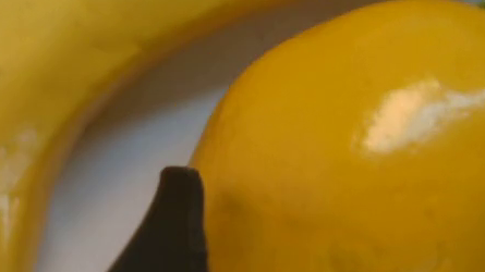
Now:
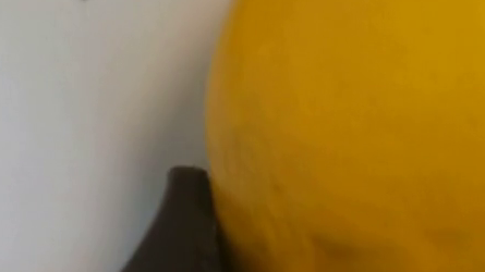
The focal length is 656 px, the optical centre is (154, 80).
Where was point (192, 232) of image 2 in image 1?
on the gripper
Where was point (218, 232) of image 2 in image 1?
on the gripper
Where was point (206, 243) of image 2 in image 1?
on the gripper
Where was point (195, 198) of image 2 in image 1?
on the gripper
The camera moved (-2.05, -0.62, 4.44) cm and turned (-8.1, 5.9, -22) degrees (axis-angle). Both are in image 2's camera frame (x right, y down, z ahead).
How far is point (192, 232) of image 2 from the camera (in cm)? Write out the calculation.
Match in image 1: it moves with the camera, so can't triangulate
Depth by eye ≈ 8.5 cm
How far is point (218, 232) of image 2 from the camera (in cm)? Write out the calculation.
Match in image 1: it moves with the camera, so can't triangulate
Depth by eye ≈ 8.7 cm
